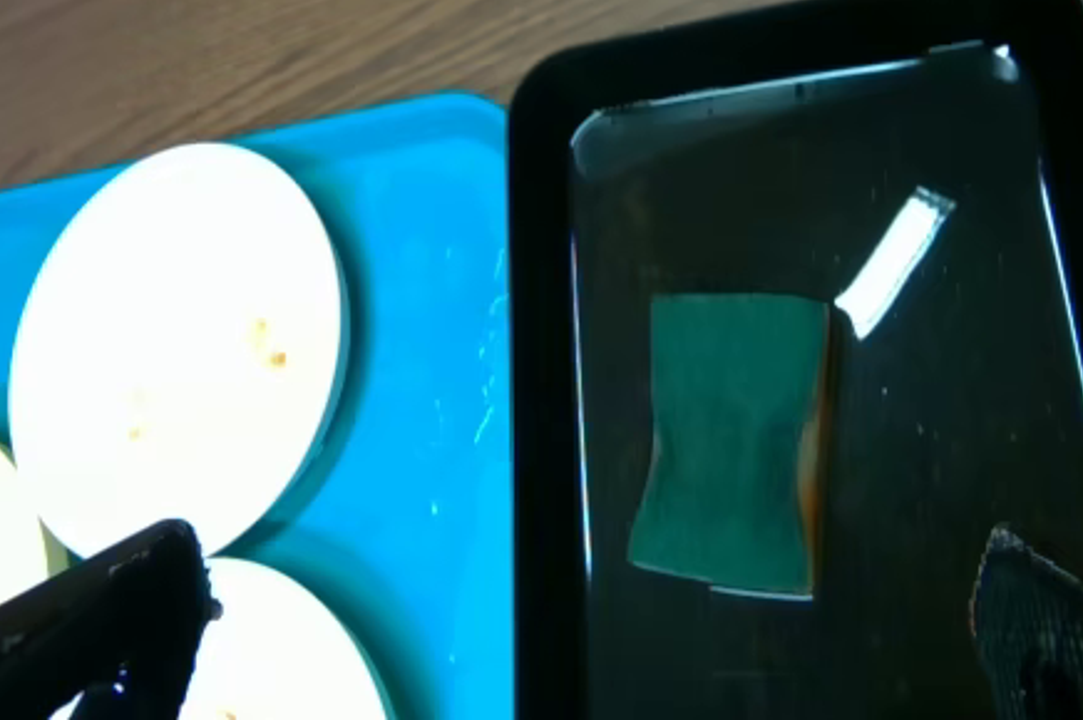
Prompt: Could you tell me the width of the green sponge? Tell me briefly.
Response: Roughly 5.1 cm.

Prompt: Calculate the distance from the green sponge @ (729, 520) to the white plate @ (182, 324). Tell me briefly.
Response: Around 26.7 cm, point to point.

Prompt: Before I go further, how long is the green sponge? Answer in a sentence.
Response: It comes to about 9.0 cm.

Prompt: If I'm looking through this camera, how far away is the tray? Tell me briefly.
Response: Depth: 31.8 cm.

